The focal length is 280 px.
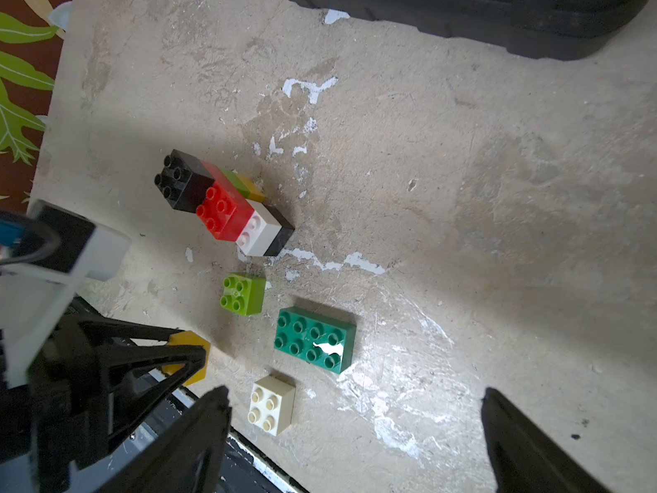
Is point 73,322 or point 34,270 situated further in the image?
point 73,322

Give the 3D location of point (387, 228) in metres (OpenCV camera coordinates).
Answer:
(0.047, -0.013, 0.217)

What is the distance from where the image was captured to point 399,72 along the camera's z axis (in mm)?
220

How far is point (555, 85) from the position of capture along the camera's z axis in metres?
0.17

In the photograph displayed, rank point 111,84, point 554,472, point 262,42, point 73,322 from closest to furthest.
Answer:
point 554,472 → point 73,322 → point 262,42 → point 111,84

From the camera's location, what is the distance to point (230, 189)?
9.20 inches

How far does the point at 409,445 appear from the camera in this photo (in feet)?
0.66

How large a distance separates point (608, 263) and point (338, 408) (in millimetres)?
207

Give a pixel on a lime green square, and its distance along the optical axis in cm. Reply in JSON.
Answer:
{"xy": [243, 293], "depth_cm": 26.0}

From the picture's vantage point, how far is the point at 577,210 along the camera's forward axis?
15.9 cm

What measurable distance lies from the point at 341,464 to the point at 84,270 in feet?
0.73

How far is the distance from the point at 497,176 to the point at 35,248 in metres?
0.28

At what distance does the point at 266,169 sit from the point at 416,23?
16.9 cm

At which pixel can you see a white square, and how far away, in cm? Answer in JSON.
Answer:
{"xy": [272, 403], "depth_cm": 23.3}

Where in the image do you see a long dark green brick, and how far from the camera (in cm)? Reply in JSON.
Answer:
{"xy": [315, 339], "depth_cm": 21.6}

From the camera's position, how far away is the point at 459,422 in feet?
0.60

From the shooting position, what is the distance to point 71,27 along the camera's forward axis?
0.52 m

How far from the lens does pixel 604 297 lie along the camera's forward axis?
0.15 meters

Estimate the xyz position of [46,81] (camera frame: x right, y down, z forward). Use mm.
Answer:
(-521, -286, 560)

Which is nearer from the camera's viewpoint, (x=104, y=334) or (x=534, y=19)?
(x=534, y=19)
